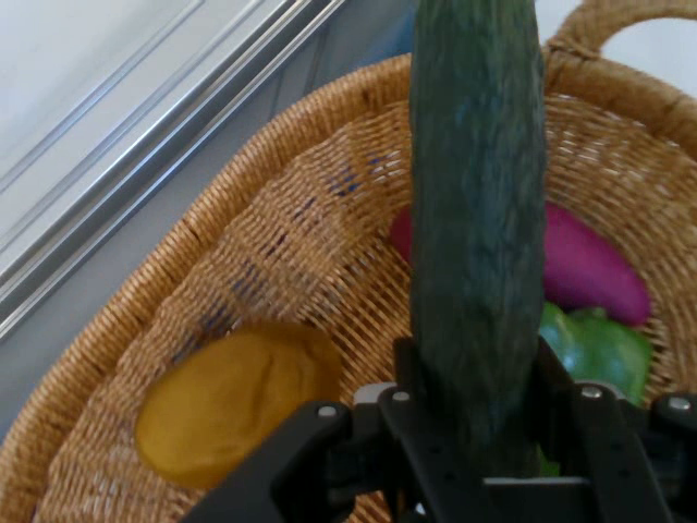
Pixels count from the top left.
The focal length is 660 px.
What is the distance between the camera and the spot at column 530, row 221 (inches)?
roughly 5.9 in

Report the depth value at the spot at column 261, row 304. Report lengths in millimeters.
roughly 317 mm

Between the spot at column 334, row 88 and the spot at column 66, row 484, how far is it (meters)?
roughly 0.200 m

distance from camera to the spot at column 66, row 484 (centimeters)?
roughly 27.5 cm

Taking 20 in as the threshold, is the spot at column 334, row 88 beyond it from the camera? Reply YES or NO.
NO

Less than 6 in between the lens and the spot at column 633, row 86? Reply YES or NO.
NO

